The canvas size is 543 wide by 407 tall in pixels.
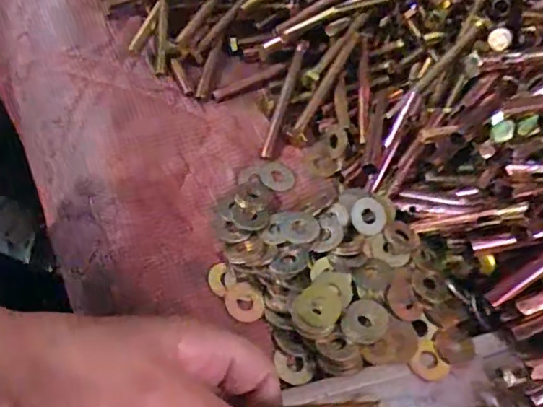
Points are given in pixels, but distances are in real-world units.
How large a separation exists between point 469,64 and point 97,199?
28.1 cm

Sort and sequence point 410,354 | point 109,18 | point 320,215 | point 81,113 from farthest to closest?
point 109,18, point 81,113, point 320,215, point 410,354

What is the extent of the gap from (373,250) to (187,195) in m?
0.12

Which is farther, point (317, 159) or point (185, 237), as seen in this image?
point (317, 159)

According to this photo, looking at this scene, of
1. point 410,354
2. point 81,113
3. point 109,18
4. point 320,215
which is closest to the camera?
point 410,354

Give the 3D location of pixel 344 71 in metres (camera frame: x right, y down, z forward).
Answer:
(0.057, -0.102, 0.434)

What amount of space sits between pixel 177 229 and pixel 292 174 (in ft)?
0.30

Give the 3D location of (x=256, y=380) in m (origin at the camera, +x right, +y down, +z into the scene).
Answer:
(-0.007, 0.082, 0.259)

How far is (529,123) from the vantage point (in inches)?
14.00

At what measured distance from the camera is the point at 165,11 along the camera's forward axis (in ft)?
1.41

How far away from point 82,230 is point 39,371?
16.8 cm

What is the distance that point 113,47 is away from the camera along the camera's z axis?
0.42 meters

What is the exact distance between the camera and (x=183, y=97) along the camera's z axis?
1.353 feet

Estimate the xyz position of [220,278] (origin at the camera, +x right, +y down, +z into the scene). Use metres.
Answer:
(-0.031, 0.046, 0.338)

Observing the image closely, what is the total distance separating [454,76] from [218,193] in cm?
20.3

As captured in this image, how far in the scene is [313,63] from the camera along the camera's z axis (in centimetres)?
43.5

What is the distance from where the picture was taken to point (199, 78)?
42.3cm

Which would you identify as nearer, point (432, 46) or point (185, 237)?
point (185, 237)

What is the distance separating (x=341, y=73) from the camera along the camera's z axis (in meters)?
0.43

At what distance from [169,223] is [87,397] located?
15.7 cm

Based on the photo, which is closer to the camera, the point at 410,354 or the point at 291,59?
the point at 410,354

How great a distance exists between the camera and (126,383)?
0.693ft

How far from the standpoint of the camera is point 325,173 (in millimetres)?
399
